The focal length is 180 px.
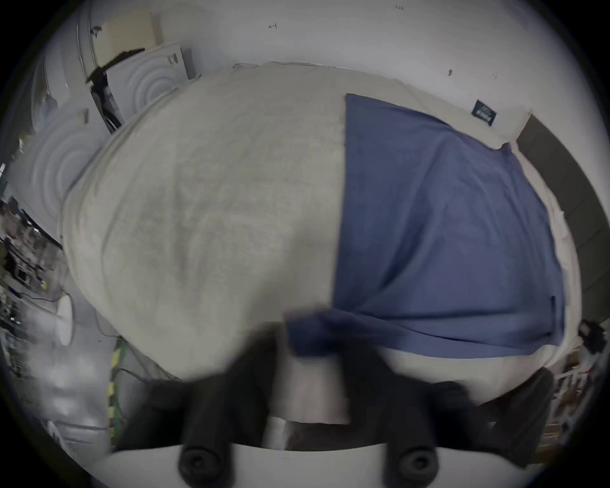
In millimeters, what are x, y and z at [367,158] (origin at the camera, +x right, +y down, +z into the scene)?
(77, -106, 198)

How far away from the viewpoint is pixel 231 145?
209mm

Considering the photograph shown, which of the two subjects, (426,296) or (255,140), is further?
(255,140)

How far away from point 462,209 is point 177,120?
1.809 feet

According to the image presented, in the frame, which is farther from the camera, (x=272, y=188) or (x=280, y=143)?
(x=280, y=143)

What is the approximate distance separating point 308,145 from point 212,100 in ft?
1.124

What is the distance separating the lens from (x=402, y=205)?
0.168 meters

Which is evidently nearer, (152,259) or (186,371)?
(186,371)

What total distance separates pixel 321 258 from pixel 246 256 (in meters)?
0.060

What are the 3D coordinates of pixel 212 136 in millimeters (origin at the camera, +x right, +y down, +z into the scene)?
(-144, -167, 223)

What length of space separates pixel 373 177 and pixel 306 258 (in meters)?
0.122

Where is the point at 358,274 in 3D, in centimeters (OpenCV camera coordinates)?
(4.3, 2.5, 14.2)

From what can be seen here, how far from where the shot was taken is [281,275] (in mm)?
136

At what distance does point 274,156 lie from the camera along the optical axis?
19.5 centimetres

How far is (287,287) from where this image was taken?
0.132 metres

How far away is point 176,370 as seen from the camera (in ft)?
0.329

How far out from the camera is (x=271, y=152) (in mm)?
199

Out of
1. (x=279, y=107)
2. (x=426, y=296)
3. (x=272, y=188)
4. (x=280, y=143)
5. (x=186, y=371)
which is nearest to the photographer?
(x=186, y=371)

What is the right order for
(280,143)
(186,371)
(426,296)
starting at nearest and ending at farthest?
(186,371) < (426,296) < (280,143)

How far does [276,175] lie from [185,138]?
21.2 cm

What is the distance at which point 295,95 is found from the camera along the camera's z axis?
297mm

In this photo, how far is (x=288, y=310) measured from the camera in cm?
12.5

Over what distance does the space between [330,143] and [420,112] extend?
311mm
